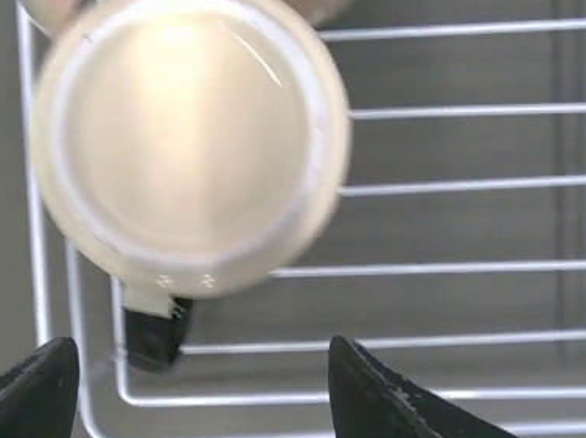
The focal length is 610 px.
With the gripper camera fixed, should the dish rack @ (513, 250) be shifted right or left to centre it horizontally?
Left.
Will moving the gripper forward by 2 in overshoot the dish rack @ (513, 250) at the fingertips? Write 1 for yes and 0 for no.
0
